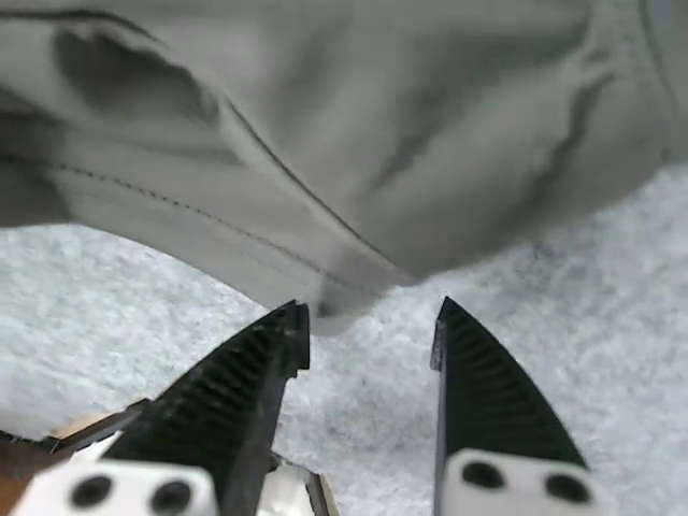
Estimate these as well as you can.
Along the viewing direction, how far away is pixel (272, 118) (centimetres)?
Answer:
10.4
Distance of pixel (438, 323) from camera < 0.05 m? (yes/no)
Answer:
no
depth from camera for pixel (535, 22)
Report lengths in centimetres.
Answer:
9.3
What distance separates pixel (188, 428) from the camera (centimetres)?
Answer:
8.6
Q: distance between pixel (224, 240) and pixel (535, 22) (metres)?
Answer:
0.085
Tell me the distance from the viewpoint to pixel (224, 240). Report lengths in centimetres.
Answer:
12.7
